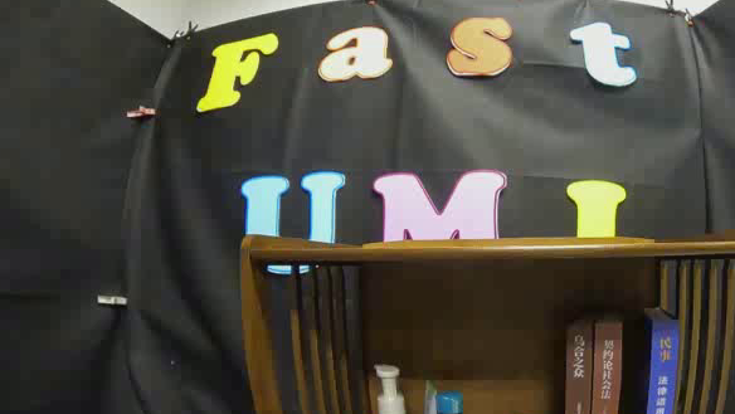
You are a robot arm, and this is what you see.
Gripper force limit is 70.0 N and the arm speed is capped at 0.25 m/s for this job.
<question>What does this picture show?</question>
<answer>It shows a wooden shelf holding books and a pump bottle in front of a black cloth backdrop decorated with colourful letters.</answer>
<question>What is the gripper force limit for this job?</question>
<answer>The gripper force limit is 70.0 N.</answer>
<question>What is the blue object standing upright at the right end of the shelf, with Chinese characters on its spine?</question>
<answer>It is a blue book.</answer>
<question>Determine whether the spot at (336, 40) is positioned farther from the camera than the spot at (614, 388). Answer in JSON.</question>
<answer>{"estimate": true}</answer>
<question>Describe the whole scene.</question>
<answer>A brown wooden shelf with slatted sides stands in front of a wall draped in black cloth. Large colourful cut-out letters are attached to the cloth, with some of the lower ones partly hidden by the shelf. Inside the shelf are a few books, a white pump bottle and some partly visible items near the bottom edge.</answer>
